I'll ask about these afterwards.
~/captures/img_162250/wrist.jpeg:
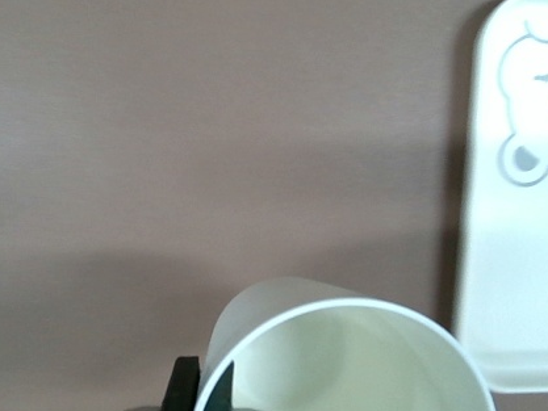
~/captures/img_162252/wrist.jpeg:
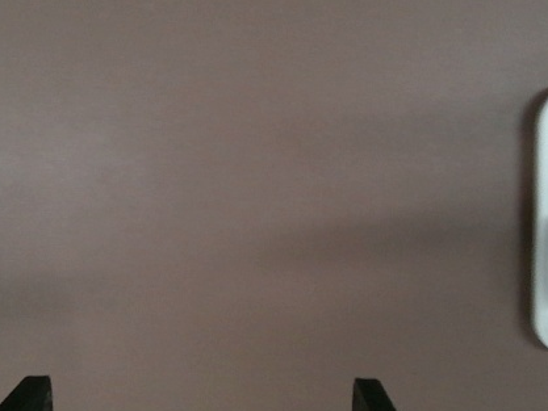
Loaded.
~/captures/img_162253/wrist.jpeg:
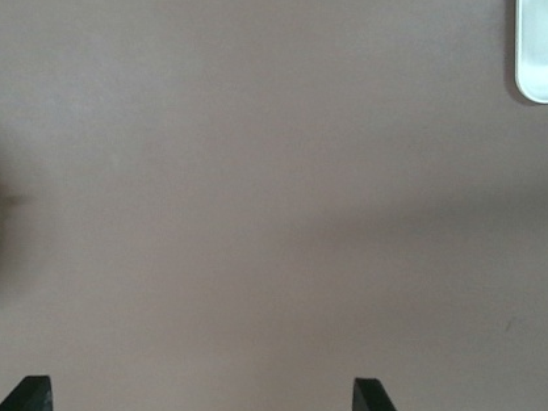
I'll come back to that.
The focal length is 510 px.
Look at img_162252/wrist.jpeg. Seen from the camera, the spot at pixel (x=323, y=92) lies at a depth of 41 centimeters.
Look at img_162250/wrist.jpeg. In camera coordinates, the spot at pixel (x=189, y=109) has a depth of 26 centimeters.
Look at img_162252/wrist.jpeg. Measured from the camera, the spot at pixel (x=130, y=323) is 42 centimeters away.
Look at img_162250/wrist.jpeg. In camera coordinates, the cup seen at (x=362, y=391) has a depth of 20 centimeters.
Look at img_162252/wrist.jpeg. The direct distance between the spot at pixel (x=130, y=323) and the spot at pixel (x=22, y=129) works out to 18 centimeters.
